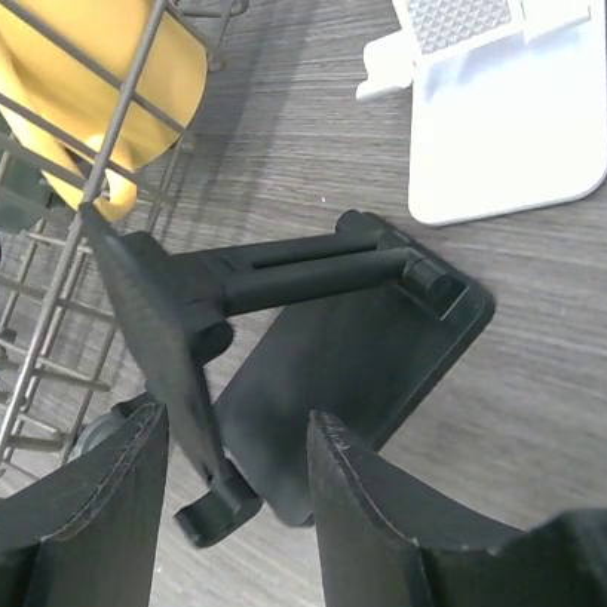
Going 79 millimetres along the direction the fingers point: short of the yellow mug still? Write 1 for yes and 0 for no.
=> 1
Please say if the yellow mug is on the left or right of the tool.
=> Left.
